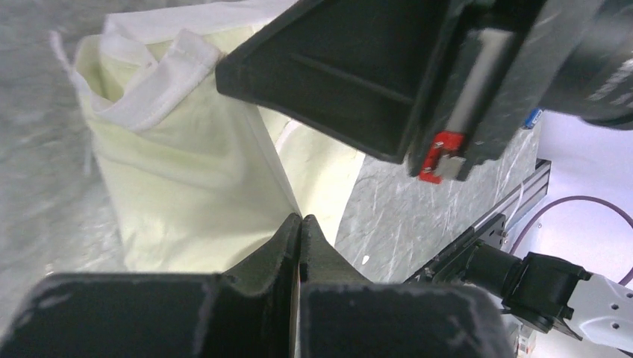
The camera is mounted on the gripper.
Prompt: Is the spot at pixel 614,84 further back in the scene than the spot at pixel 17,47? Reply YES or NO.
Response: NO

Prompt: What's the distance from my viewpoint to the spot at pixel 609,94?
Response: Around 8.8cm

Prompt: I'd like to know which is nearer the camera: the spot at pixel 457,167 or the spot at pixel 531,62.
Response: The spot at pixel 531,62

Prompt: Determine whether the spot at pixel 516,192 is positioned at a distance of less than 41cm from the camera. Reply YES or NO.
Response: NO

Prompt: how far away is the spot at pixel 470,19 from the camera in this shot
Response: Around 8.0cm

